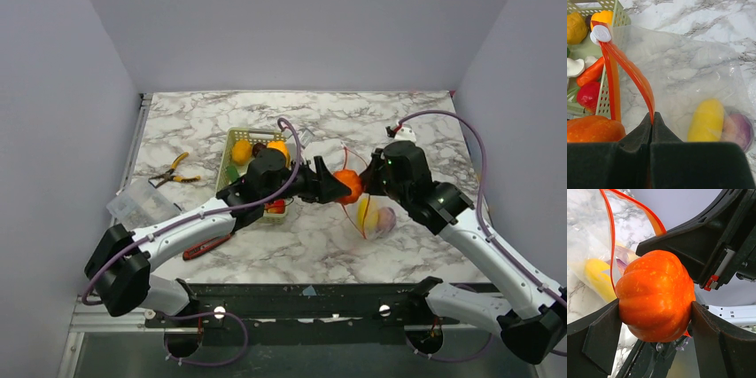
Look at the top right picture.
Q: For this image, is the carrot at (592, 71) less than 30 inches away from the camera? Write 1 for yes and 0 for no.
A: 1
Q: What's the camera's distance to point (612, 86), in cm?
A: It's roughly 14.6 centimetres from the lens.
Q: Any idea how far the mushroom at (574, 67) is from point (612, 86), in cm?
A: 30.4 centimetres or so.
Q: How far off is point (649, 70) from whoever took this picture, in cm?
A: Looks like 39.4 centimetres.
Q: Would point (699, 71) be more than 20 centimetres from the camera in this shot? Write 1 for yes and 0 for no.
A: 1
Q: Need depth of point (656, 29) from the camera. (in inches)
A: Maybe 15.7 inches.
